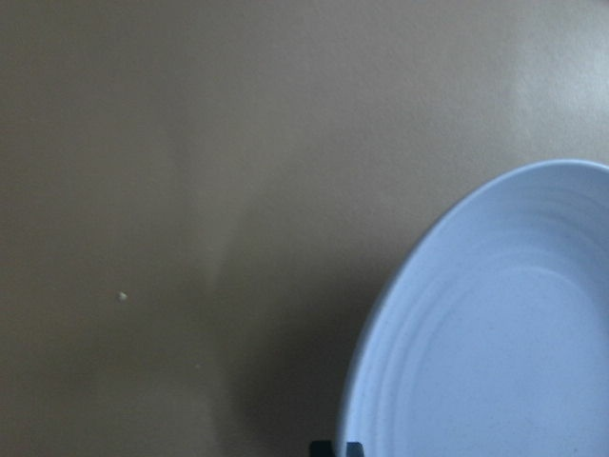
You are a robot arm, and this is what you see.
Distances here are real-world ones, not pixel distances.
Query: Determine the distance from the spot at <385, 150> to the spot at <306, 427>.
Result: Straight line: 14.3 cm.
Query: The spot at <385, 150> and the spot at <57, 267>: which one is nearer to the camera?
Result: The spot at <57, 267> is closer.
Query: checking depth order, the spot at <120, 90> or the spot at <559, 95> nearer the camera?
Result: The nearer one is the spot at <120, 90>.
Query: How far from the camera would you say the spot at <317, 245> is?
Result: Around 21.4 cm.
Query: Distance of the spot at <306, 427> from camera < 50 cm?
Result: Yes
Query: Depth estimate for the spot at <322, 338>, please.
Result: The depth is 21.3 cm.
